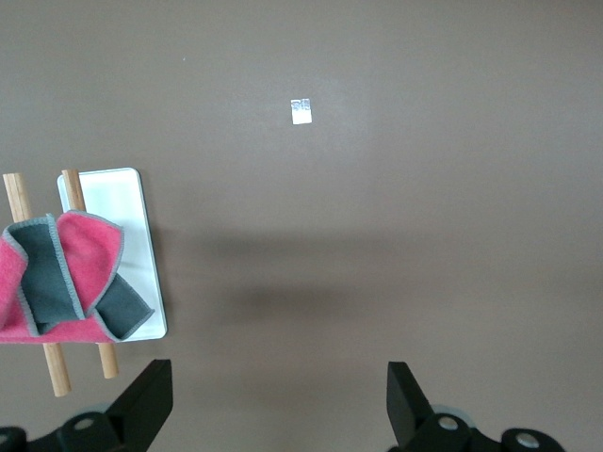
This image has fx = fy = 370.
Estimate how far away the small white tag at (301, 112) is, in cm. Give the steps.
Physical size ≈ 3.2 cm
Edges: (300, 98), (302, 124)
Size in pixels = sqrt((302 - 300)^2 + (124 - 98)^2) = 26 px
Depth = focal length * physical size / size in pixels = 370 * 3.2 / 26 = 45.5 cm
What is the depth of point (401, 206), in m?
0.50
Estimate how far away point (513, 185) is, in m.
0.50
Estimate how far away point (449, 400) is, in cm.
54.9
